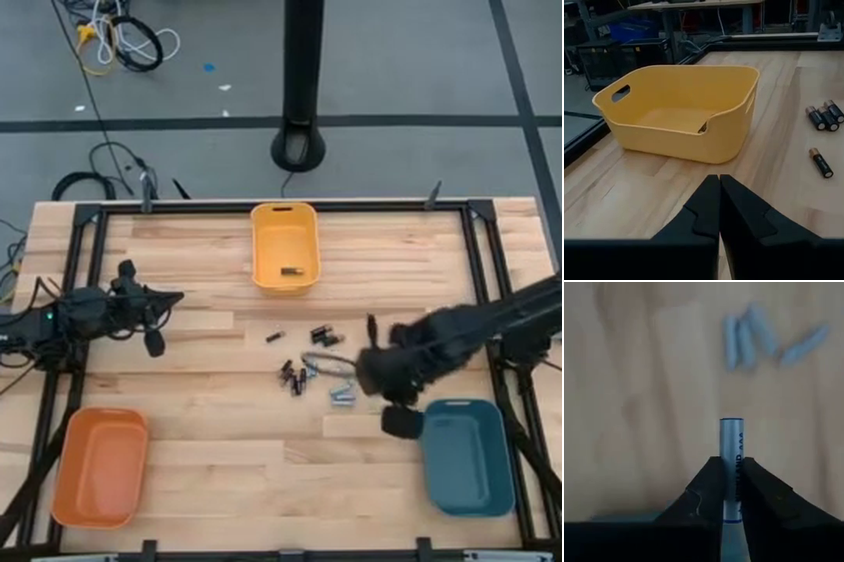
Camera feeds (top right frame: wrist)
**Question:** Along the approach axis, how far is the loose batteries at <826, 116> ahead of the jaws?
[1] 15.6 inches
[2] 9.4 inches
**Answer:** 2

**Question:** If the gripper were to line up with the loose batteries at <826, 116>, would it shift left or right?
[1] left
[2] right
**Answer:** 2

